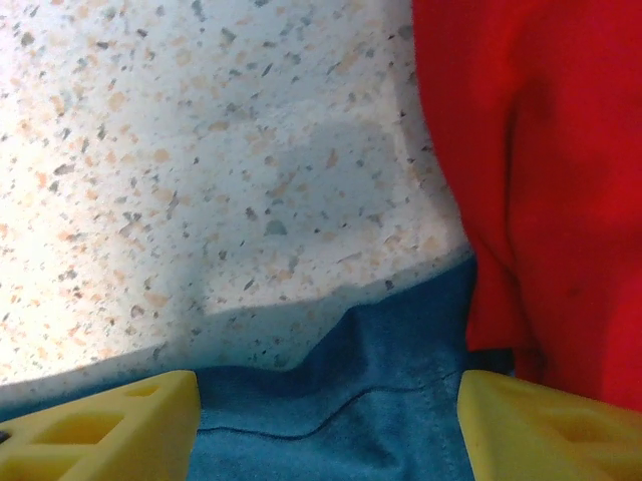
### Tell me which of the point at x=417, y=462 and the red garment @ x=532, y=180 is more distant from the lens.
point at x=417, y=462

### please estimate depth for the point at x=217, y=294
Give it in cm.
10.1

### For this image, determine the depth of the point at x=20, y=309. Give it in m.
0.103

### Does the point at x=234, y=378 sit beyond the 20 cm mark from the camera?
no

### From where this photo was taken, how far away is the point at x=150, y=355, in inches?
4.1

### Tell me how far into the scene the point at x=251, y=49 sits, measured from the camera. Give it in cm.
9.0

